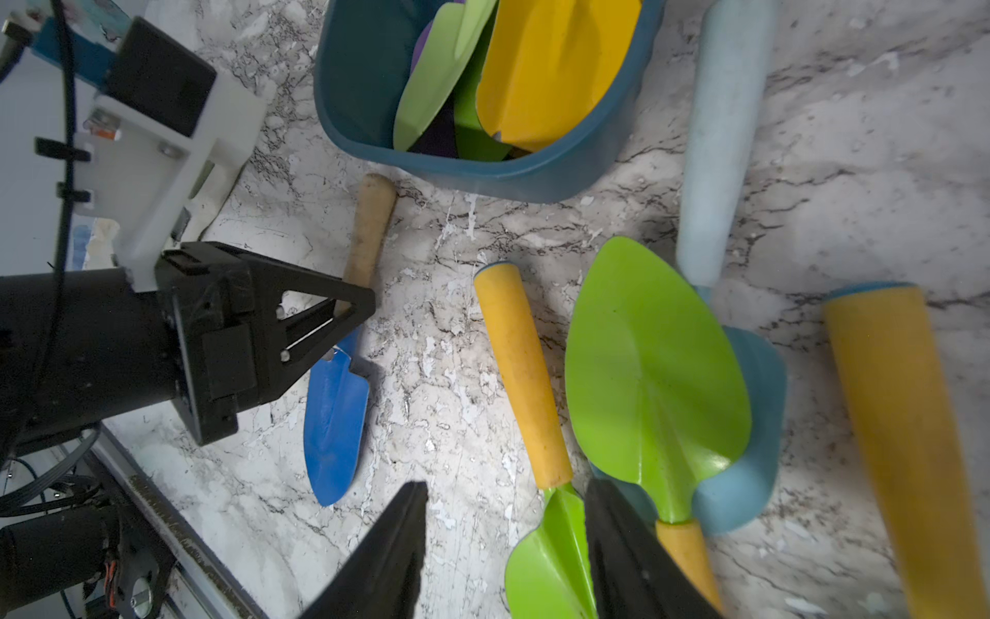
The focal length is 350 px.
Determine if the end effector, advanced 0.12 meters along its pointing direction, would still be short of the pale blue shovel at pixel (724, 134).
No.

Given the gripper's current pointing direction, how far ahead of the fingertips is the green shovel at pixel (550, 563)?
Approximately 0.022 meters.

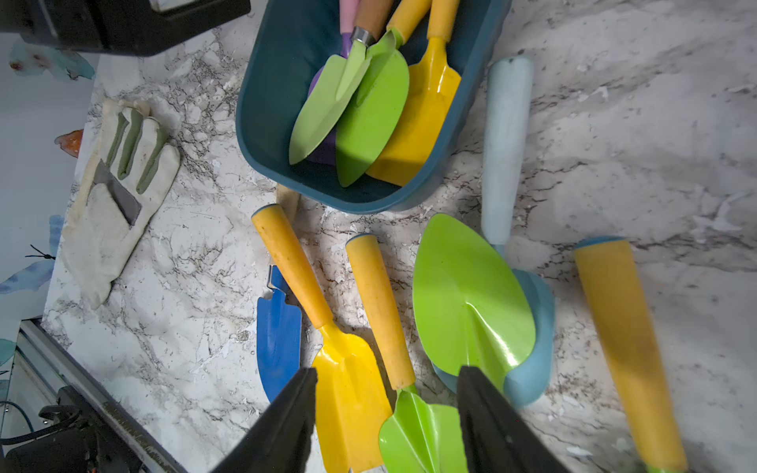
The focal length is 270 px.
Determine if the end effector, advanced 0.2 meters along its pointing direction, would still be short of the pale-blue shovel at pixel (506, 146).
No.

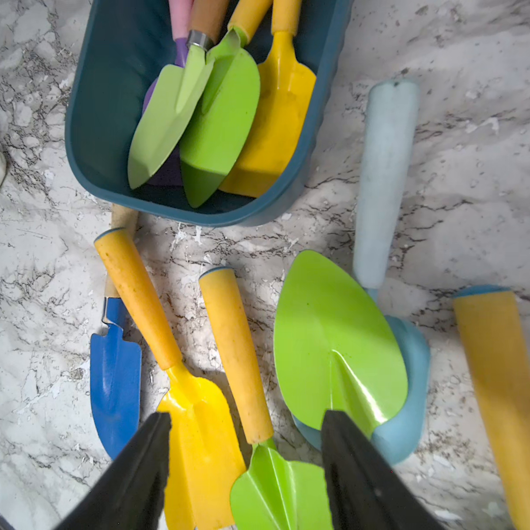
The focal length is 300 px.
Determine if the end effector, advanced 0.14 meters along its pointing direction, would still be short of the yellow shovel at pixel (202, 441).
No.

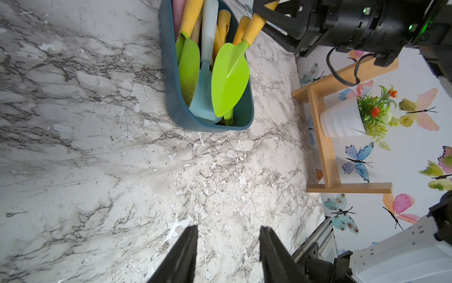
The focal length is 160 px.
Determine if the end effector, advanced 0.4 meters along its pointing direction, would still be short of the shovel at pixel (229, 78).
No.

